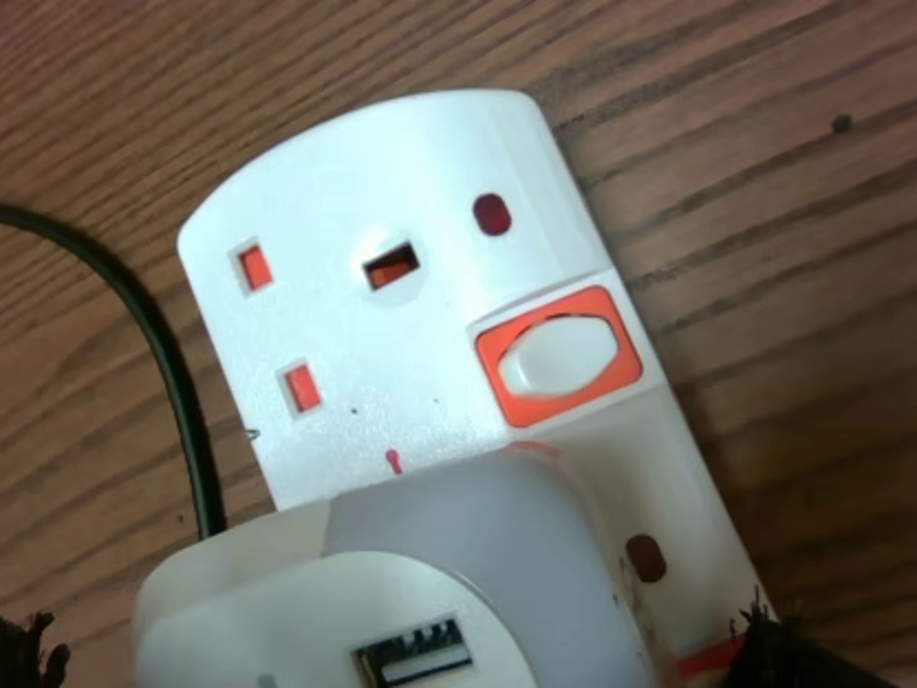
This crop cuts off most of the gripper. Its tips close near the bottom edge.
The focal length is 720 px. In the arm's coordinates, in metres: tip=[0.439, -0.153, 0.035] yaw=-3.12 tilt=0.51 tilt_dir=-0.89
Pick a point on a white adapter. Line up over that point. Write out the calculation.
White adapter: pixel (395, 618)
Where the gripper would land: (386, 656)
Offset right in the image ≈ 0.007 m
Offset up in the image ≈ 0.011 m
Image right, in the arm's axes = (cos(yaw), sin(yaw)) = (cos(-3.12), sin(-3.12)) = (-1.000, -0.022)
Image up, in the arm's axes = (-sin(yaw), cos(yaw)) = (0.022, -1.000)
Move = offset right × image right + offset up × image up = 0.007 × (-1.000, -0.022) + 0.011 × (0.022, -1.000) = (-0.007, -0.011) m
Target = tip + move = (0.439, -0.153) + (-0.007, -0.011) = (0.432, -0.164) m
Length of the move = √((-0.007)² + (-0.011)²) = 0.013 m
Lined up before moving (within 0.02 m)? 0.013 < 0.02, so yes
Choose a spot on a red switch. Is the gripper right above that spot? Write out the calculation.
Red switch: pixel (554, 364)
Where the gripper would land: (386, 656)
Offset right in the image ≈ 0.020 m
Offset up in the image ≈ 0.039 m
Image right, in the arm's axes = (cos(yaw), sin(yaw)) = (cos(-3.12), sin(-3.12)) = (-1.000, -0.022)
Image up, in the arm's axes = (-sin(yaw), cos(yaw)) = (0.022, -1.000)
Move = offset right × image right + offset up × image up = 0.020 × (-1.000, -0.022) + 0.039 × (0.022, -1.000) = (-0.019, -0.039) m
Target = tip + move = (0.439, -0.153) + (-0.019, -0.039) = (0.420, -0.192) m
Length of the move = √((-0.019)² + (-0.039)²) = 0.043 m
Lined up (within 0.02 m)? 0.043 ≥ 0.02, so no
